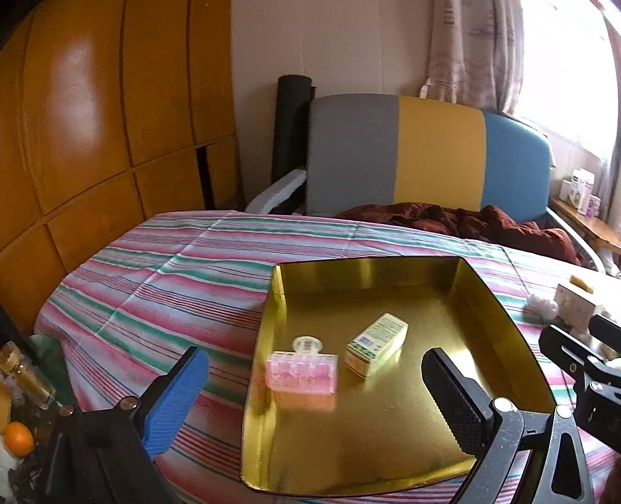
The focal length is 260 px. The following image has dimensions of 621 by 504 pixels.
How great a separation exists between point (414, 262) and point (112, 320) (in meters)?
0.48

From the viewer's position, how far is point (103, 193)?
0.61 m

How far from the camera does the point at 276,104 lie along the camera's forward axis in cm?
110.9

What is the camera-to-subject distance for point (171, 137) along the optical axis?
34.36 inches

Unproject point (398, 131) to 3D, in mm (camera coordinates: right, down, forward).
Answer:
(351, -497, 910)

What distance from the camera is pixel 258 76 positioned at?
3.797 ft

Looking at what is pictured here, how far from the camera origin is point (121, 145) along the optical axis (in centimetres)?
64.1

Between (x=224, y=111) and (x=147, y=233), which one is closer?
(x=147, y=233)

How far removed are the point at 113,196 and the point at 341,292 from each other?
808 mm

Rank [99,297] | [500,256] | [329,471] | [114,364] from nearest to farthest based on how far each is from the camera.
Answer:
1. [329,471]
2. [114,364]
3. [99,297]
4. [500,256]

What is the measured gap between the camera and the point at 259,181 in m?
1.48

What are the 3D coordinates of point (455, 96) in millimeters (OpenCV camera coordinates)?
(678, -760, 900)

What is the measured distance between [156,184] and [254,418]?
3.180ft

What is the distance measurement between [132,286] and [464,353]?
0.54 m

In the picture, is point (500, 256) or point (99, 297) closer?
point (99, 297)

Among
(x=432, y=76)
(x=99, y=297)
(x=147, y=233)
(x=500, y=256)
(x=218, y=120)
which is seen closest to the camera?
(x=99, y=297)

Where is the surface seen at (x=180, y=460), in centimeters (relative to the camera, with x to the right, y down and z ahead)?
(-12.4, 18.9, 15.3)

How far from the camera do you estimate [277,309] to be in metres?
0.32

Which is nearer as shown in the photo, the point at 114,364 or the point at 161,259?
the point at 114,364

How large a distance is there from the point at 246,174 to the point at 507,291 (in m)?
1.45

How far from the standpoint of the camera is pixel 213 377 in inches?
9.54

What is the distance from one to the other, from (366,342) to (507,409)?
0.19m

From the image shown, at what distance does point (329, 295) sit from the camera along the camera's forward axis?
351 mm
